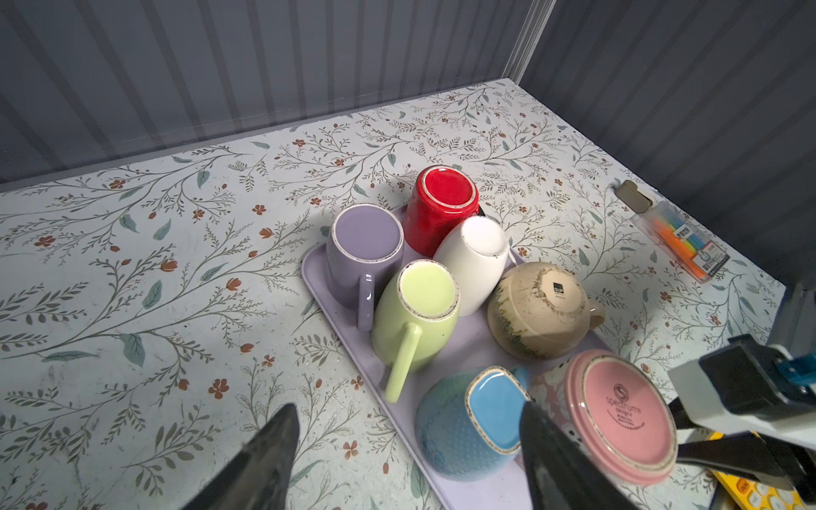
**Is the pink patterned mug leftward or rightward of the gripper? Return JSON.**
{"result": "right"}

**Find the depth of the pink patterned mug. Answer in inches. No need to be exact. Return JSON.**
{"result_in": 8}

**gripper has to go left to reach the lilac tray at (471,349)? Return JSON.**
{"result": false}

